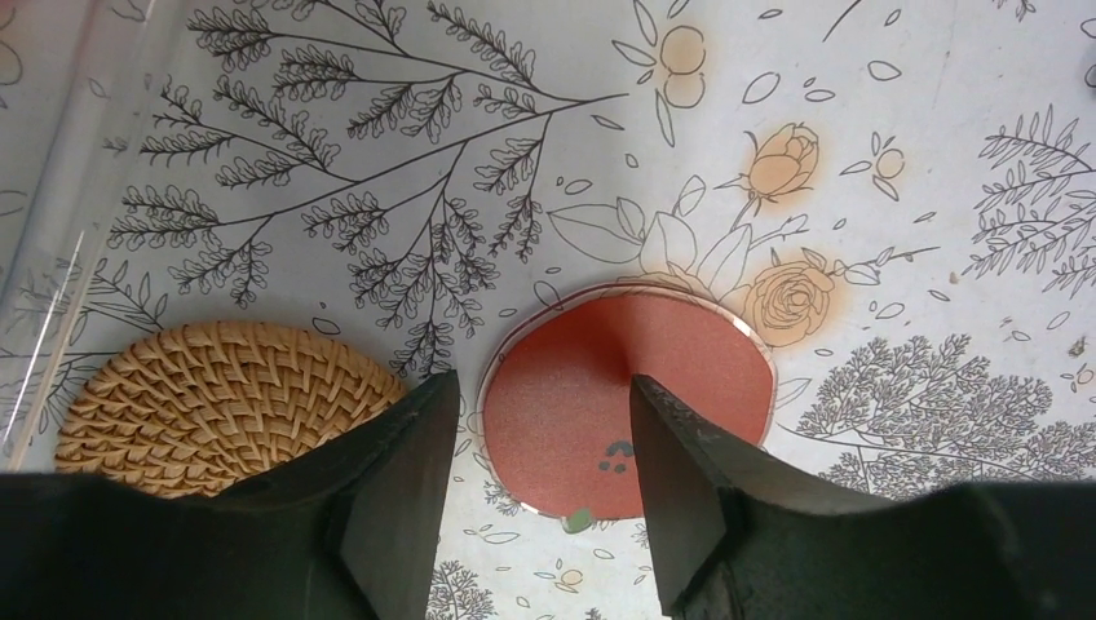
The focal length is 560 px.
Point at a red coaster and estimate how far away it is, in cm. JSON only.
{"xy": [557, 425], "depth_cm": 15.9}
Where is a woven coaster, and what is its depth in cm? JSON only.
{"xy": [222, 397], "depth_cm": 13.9}
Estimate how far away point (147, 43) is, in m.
0.110
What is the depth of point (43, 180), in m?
0.117
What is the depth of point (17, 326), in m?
0.129
